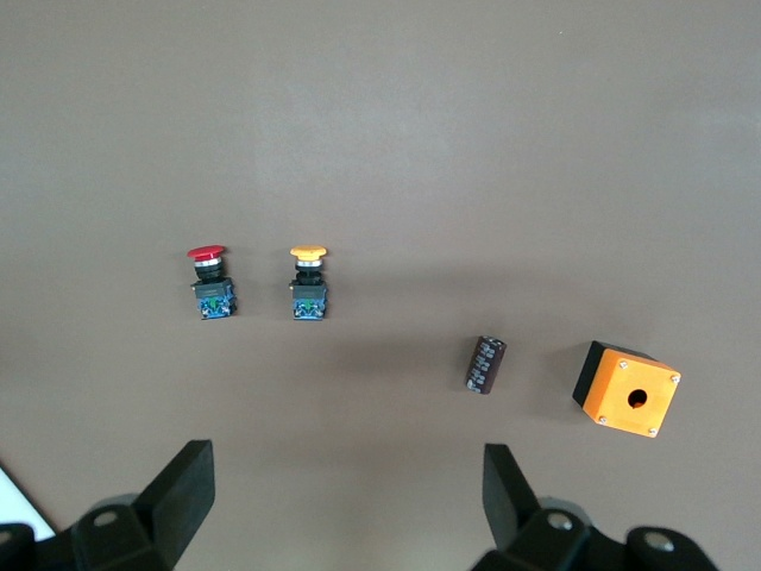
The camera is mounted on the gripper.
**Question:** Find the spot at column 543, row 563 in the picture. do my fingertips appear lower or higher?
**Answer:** In the picture, the fingertips appear higher than the spot at column 543, row 563.

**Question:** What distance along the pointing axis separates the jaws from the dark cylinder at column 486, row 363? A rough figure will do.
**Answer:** The dark cylinder at column 486, row 363 lies ahead of the gripper tips, along the gripper axis, by 348 mm.

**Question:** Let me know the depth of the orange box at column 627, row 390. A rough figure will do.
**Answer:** The estimated depth of the orange box at column 627, row 390 from the camera is 488 mm.

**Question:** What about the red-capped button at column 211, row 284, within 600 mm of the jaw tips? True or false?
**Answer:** true

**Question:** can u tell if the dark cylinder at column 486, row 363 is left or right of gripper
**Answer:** With respect to the fingers, the dark cylinder at column 486, row 363 is located on the right.

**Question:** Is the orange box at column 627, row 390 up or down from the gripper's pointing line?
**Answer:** For pointing at the orange box at column 627, row 390, the required vertical shift in the gripper frame is down.

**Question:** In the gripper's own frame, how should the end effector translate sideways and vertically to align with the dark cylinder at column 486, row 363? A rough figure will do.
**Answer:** The sideways and vertical offset from the gripper's axis to the dark cylinder at column 486, row 363 is 130 mm to the right and 67 mm down.

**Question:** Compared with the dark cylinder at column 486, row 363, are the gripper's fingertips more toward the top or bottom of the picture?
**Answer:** The gripper's fingertips are closer to the bottom edge than the dark cylinder at column 486, row 363.

